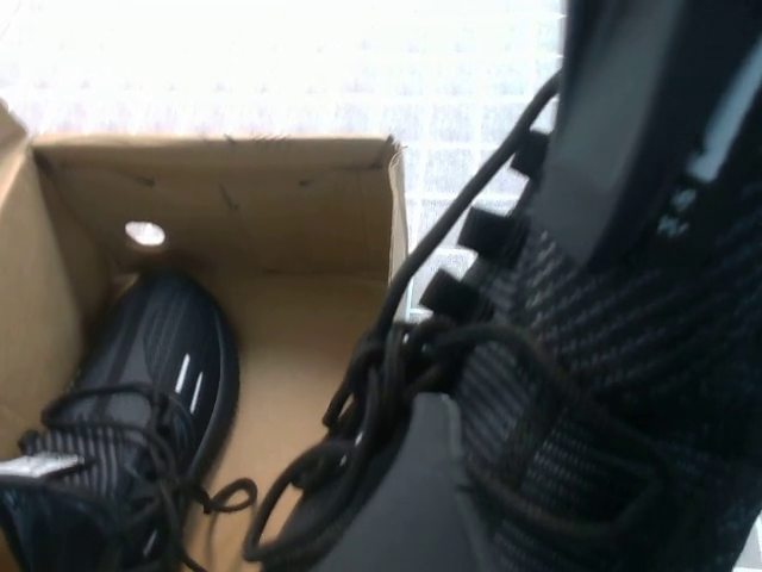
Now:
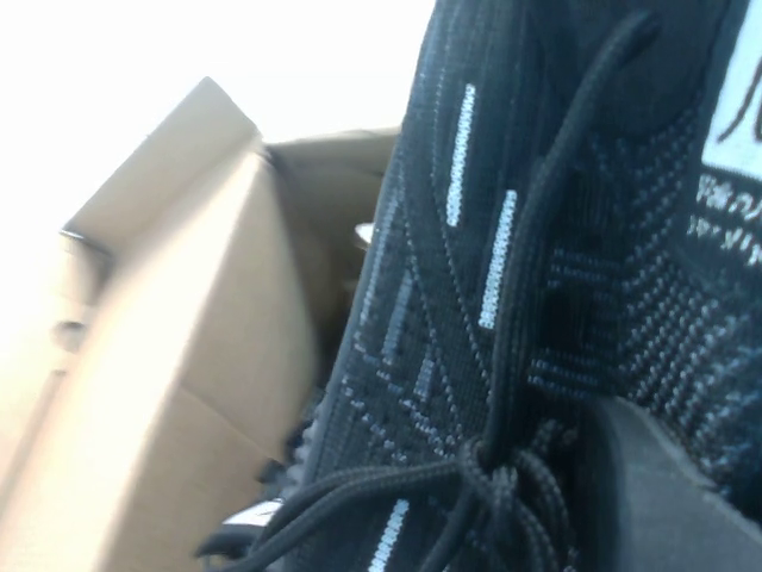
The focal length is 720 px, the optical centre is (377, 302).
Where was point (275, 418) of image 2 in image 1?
[36, 397]
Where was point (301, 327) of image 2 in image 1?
[66, 314]
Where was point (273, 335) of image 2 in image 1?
[35, 321]
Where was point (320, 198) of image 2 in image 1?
[86, 196]
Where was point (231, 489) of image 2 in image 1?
out of view
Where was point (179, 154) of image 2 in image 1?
out of view
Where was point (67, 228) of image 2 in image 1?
out of view
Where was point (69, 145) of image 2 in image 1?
out of view
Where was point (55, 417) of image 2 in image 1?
out of view
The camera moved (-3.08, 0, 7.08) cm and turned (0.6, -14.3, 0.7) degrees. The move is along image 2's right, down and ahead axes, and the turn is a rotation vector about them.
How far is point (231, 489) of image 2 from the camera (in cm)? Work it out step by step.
In image 1: out of view, so can't triangulate
Depth by eye: about 32.6 cm
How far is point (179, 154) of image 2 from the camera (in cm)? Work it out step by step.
In image 1: out of view, so can't triangulate
Depth by eye: about 40.6 cm
